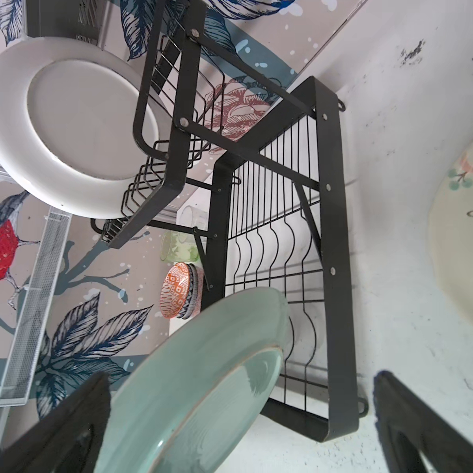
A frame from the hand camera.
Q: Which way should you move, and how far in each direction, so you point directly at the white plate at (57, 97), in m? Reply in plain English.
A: 0.191 meters left and 0.081 meters up in the end effector's frame.
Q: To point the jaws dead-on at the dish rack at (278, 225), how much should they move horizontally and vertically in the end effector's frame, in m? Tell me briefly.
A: The gripper should go 0.067 meters right and 0.104 meters down.
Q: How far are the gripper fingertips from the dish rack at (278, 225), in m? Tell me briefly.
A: It measures 0.364 meters.
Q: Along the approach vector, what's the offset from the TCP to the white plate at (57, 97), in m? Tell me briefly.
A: 0.250 meters from the fingertips.
